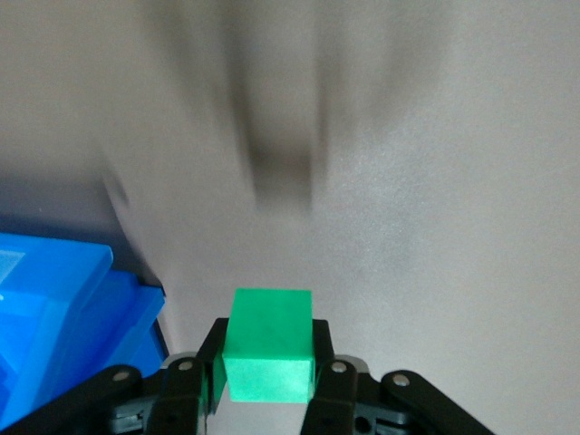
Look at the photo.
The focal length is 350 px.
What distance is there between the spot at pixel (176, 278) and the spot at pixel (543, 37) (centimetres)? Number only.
25.9
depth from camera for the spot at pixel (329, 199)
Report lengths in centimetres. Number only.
20.5
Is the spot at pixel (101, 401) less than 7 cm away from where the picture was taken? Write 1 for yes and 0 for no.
0
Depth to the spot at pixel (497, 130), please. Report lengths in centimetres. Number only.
16.6
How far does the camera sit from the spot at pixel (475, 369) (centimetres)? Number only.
26.8
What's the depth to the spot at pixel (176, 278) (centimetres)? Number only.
26.9
